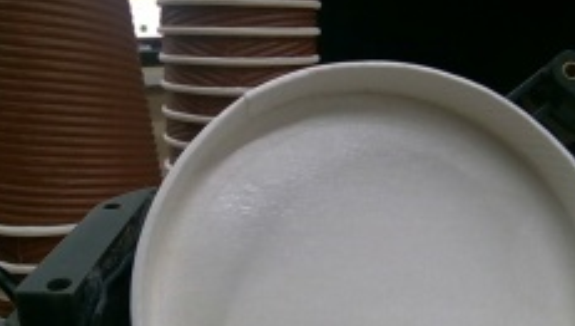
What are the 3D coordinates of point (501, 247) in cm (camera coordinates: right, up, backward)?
(3.6, -1.4, -8.9)

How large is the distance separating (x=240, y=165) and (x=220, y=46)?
7.35 inches

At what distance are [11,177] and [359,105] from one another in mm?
156

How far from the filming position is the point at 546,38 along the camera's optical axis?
0.991m

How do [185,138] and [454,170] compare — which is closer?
[454,170]

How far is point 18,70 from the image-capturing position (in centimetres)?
19.8

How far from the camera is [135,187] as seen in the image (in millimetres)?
228

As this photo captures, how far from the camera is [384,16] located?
135.5 centimetres

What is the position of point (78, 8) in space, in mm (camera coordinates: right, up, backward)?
(-76, 56, -204)

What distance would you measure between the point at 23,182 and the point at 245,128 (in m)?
0.142

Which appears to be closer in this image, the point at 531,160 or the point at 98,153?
the point at 531,160

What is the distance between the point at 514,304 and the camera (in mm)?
84

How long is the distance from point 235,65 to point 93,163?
0.303ft

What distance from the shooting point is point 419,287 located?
0.285 ft

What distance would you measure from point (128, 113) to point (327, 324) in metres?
0.163

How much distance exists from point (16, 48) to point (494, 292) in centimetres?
18.1

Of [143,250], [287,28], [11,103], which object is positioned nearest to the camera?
[143,250]

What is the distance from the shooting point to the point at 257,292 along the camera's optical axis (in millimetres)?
87

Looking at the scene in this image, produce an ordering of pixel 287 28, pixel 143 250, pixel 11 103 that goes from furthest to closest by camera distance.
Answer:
pixel 287 28, pixel 11 103, pixel 143 250

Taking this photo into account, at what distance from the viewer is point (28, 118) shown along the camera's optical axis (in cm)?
20.1

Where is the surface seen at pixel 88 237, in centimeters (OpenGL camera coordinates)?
(-3.2, -1.2, -8.7)

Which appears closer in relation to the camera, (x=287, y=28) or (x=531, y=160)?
(x=531, y=160)

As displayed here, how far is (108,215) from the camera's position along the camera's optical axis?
0.095m
